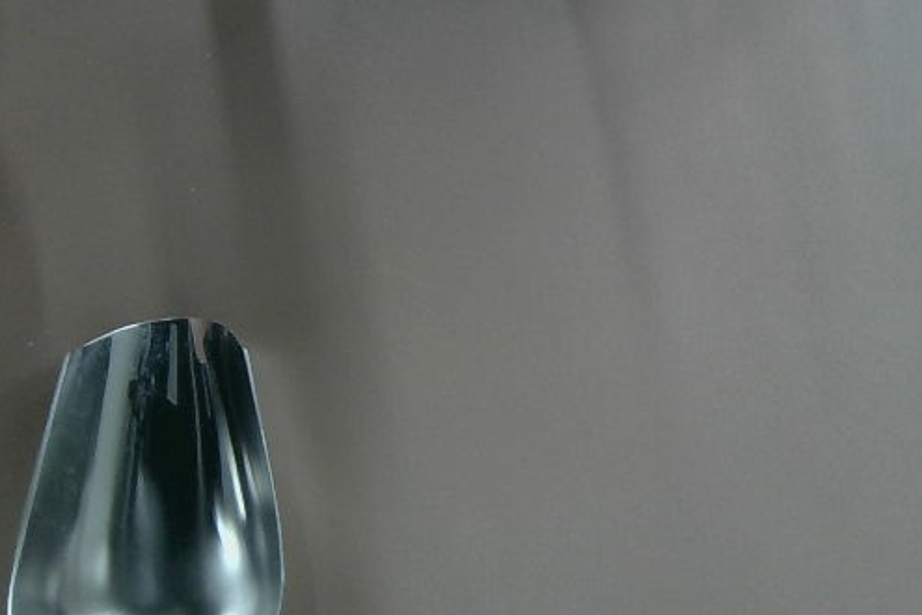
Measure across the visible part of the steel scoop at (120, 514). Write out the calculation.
Physical span ≈ 9.1 cm
Opposite edges: (25, 514), (276, 514)
Span in pixels = 276 - 25 = 251 px
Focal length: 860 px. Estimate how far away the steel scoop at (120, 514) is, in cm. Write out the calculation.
Distance from the camera = focal length × physical span / span in pixels = 860 × 9.1 / 251 = 31.2 cm
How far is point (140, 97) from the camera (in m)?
0.354
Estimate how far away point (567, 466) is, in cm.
35.3
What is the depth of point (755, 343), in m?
0.359
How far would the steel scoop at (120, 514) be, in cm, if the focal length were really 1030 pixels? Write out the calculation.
Distance from the camera = focal length × physical span / span in pixels = 1030 × 9.1 / 251 = 37.3 cm
